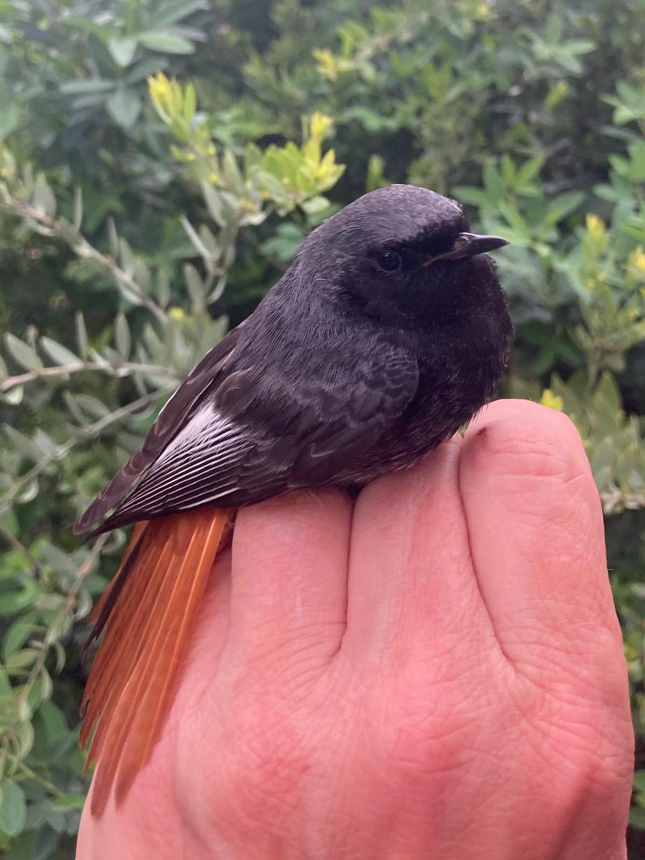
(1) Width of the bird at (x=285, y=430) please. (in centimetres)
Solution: Looks like 4.4 cm.
